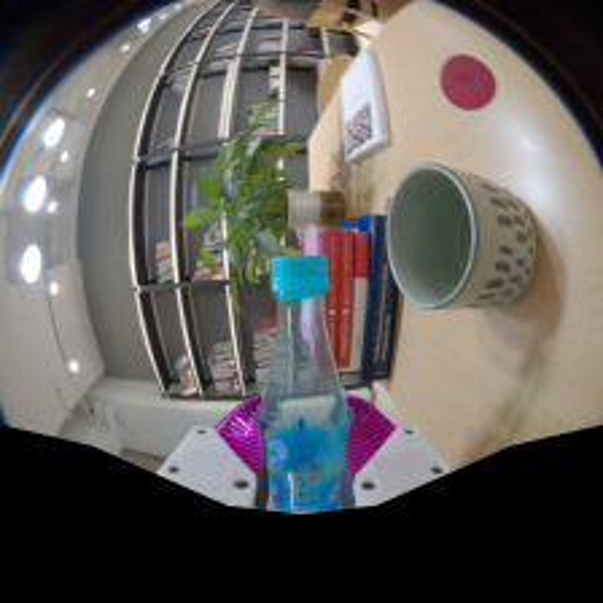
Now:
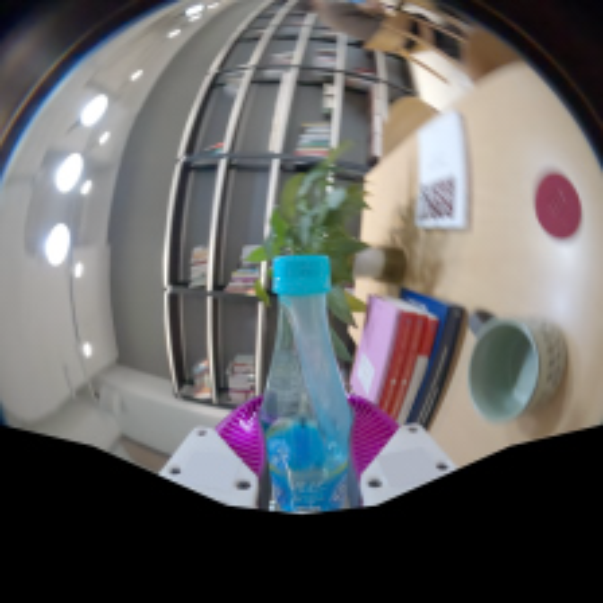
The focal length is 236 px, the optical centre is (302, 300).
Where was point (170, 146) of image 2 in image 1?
[126, 151]
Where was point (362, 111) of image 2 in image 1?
[309, 87]
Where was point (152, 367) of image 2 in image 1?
[137, 373]
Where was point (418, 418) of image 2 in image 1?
[375, 358]
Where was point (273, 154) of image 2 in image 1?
[222, 140]
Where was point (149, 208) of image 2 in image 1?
[111, 214]
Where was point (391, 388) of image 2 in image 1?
[332, 321]
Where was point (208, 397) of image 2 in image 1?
[195, 391]
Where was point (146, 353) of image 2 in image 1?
[130, 359]
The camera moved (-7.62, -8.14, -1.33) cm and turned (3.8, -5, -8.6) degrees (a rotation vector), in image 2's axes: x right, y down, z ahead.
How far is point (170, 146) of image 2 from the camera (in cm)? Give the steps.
Match in image 1: (126, 151)
Lens distortion: too large to triangulate
Depth by eye ~ 165.5 cm
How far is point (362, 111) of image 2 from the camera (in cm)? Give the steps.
Match in image 1: (309, 87)
Lens distortion: too large to triangulate
Depth by eye ~ 162.4 cm
